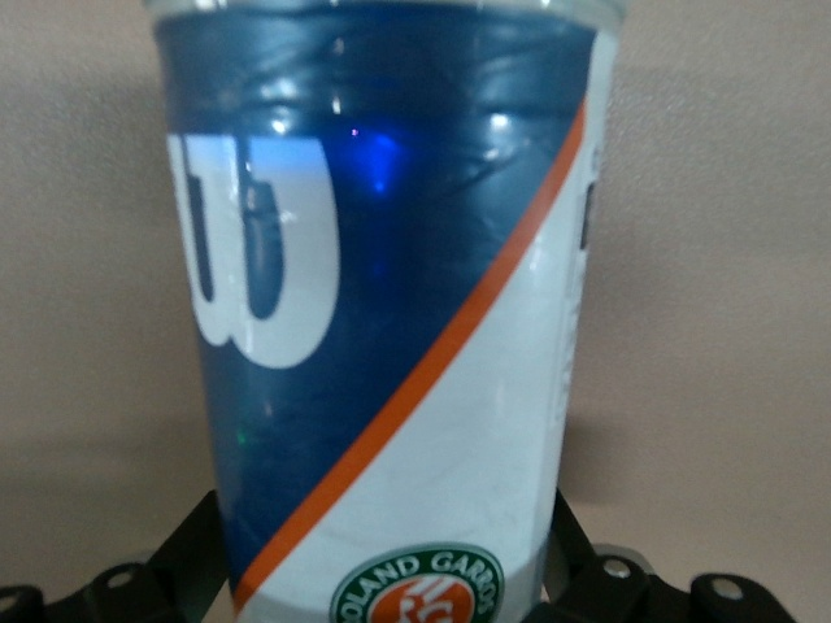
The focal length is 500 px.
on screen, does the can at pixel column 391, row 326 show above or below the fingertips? above
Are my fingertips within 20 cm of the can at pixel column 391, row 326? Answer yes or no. yes
